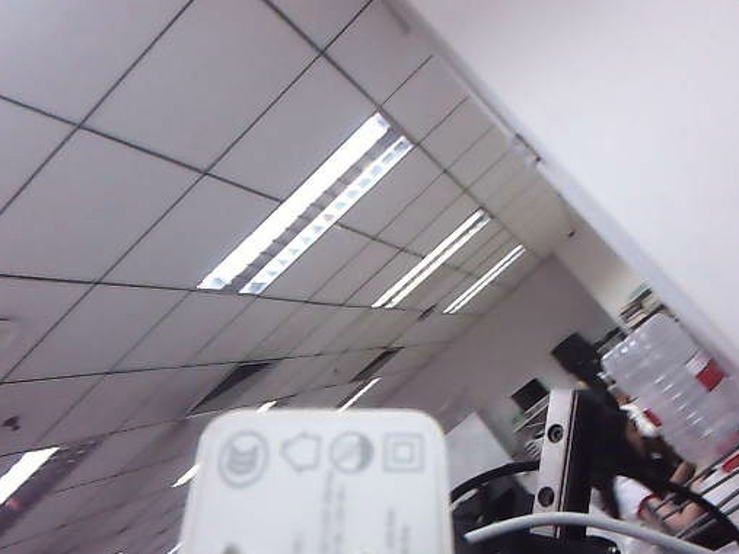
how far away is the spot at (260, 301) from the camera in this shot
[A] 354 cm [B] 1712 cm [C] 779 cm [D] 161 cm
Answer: A
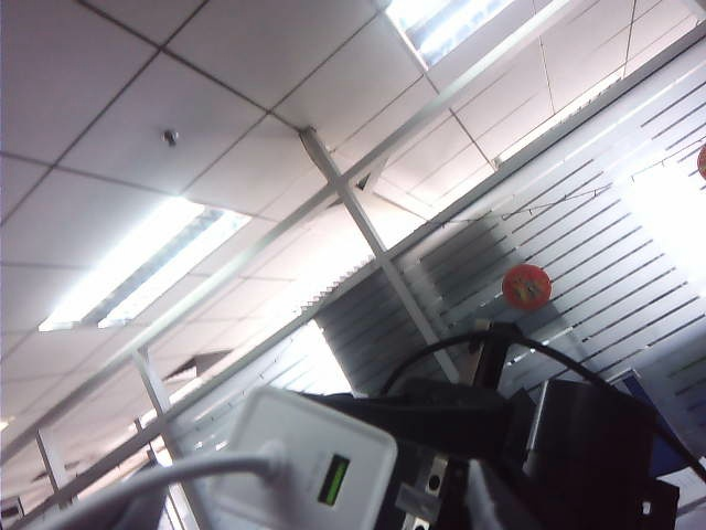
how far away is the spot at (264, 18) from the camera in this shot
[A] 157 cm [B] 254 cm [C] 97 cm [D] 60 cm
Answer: A
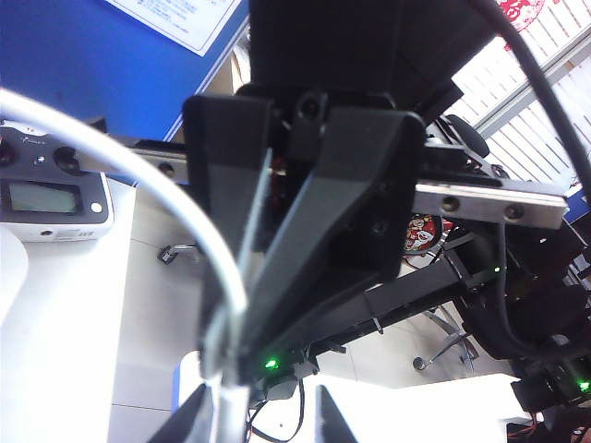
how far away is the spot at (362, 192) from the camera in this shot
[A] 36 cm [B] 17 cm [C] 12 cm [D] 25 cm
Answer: C
